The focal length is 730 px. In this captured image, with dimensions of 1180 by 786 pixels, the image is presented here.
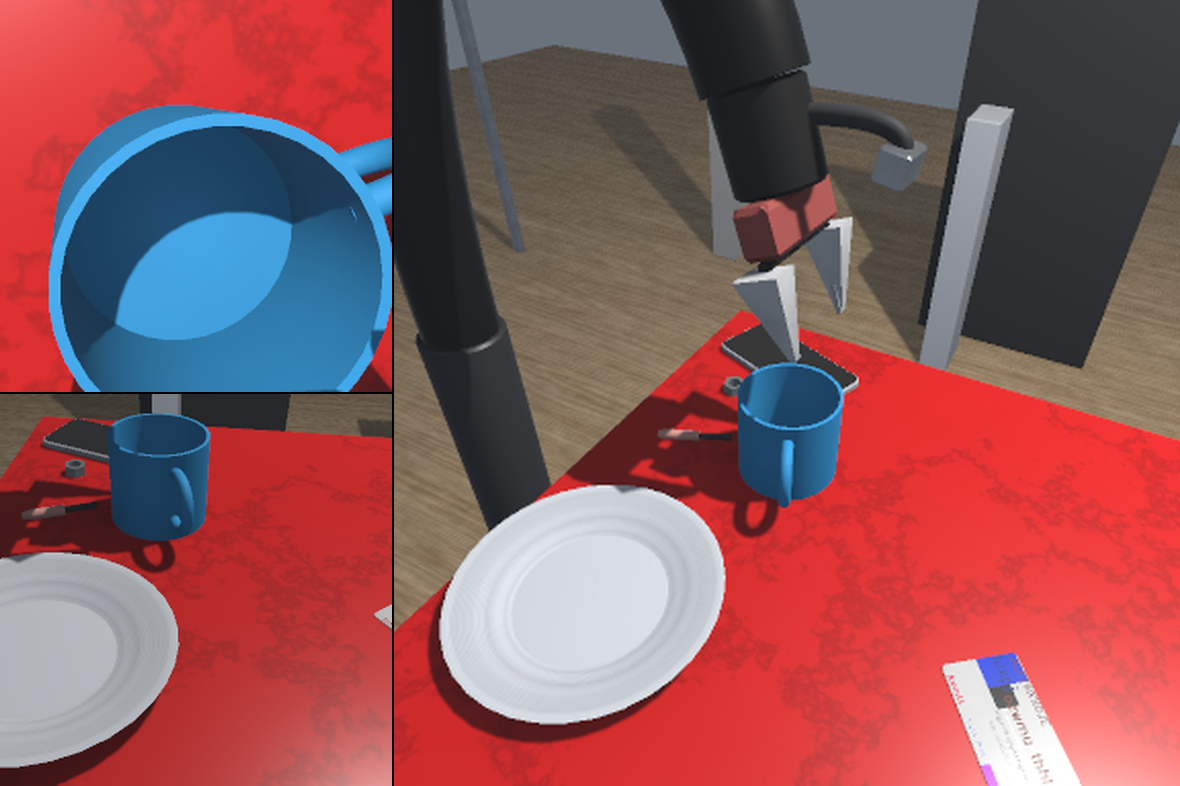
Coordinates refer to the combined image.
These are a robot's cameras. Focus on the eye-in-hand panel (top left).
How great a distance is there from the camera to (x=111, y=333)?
0.241 metres

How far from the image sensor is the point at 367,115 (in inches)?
10.44

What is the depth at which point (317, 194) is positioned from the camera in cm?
22.4

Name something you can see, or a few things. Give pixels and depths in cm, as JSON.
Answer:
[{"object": "mug", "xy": [227, 270], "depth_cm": 26.1}]

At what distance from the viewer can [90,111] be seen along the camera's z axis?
9.77 inches

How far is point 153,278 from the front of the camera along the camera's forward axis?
10.10 inches

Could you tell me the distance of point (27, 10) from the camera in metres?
0.240

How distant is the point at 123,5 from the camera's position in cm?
24.5
